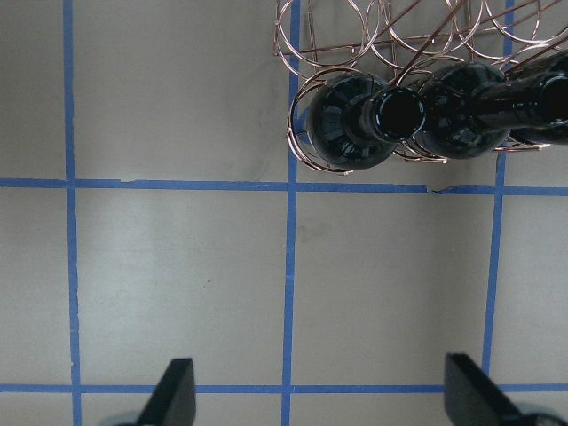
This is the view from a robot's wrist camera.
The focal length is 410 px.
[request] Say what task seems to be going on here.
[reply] The gripper seems to be placing bottles into a wire rack or taking them out of it.
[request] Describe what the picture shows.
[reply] Seen from above, dark bottles sit in a copper-coloured wire rack on a pale surface marked with a blue grid, with dark gripper fingers at the bottom edge.
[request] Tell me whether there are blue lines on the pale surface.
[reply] Yes, blue lines cross the pale surface in a grid.
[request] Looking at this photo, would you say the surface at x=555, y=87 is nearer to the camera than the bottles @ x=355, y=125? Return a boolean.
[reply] true
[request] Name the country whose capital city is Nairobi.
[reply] Nairobi is the capital of Kenya.
